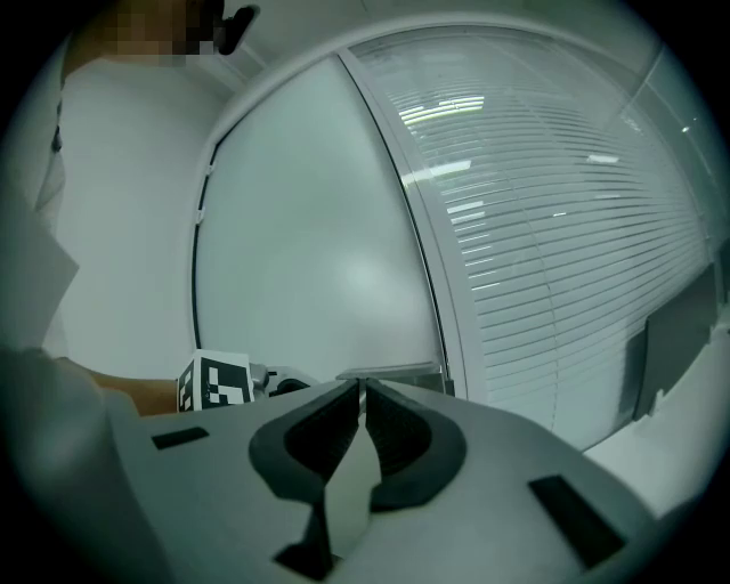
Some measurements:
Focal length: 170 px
- Camera-to-spot at pixel column 440, row 176 range, in cm? Tell me briefly.
- Approximately 25.7 cm.
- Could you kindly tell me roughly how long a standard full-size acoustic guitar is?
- About one metre
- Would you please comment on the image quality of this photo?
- The image is strongly curved by a fisheye lens, with dark corners and a slight greenish tint.
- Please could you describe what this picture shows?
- A wide-angle view over a gripper with dark jaws shows a pale room with a frosted panel, a window with horizontal blinds, and a person's arm near a black-and-white patterned marker.
- Give me the range from the camera to the spot at column 319, row 240. Give it in cm. Tell me briefly.
- Estimated at 35.0 cm.
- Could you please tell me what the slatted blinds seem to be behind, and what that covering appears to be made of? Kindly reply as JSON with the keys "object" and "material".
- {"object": "window pane", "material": "glass"}
